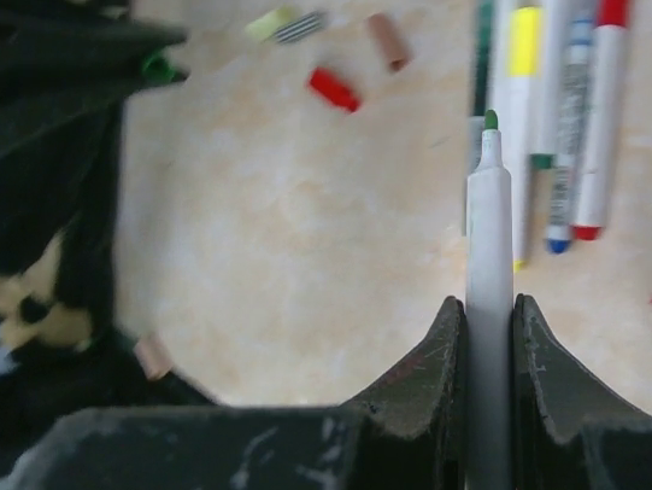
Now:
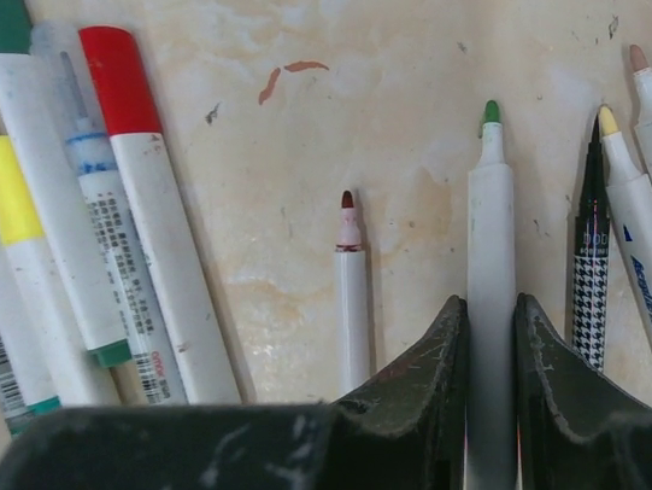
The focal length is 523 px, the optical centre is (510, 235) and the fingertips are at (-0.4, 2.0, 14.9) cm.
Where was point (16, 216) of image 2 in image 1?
[525, 59]
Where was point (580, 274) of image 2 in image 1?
out of view
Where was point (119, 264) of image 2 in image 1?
[574, 107]
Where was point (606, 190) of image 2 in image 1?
out of view
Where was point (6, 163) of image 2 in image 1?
[531, 24]
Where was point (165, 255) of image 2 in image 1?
[602, 110]
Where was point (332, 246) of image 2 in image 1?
out of view
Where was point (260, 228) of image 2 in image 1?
out of view
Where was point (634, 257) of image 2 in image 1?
out of view
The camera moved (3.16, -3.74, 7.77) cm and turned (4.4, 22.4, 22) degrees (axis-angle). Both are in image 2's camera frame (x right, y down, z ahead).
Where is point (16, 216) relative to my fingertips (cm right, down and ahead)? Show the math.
In image 1: (525, 59)
Lens distortion: small
Corrected for the turn = (525, 59) rotated by (-4.4, -22.4, -22) degrees = (252, 137)
Parallax in x = 252 - 16 = 236 px
Pixels from centre = 252 - 510 = -258 px
Depth = (focal length * move right - pixels from centre * move ahead) / parallax = (523 * 3.16 - (-258) * 7.77) / 236 = (1652.68 - (-2004.66)) / 236 = 3657.34 / 236 = 15.5 cm
Right of the camera ~ -14.9 cm
Down from the camera ~ -0.6 cm
From the fingertips = (right, down, depth) - fingertips = (-14.9, -0.6, 15.5) - (-0.4, 2.0, 14.9) = (-14.5, -2.6, 0.6) cm
Is that point where the fingertips would close? no
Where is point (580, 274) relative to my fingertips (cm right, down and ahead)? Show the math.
In image 1: out of view, so can't triangulate
Estimated depth ~ 14.3 cm
Right of the camera = (x - centre x) * depth / focal length = (580 - 510) * 14.3 / 523 = 1.9 cm
Down from the camera = (y - centre y) * depth / focal length = (274 - 235) * 14.3 / 523 = 1.1 cm
From the fingertips = (right, down, depth) - fingertips = (1.9, 1.1, 14.3) - (-0.4, 2.0, 14.9) = (2.3, -0.9, -0.6) cm
Is that point where the fingertips would close? maybe
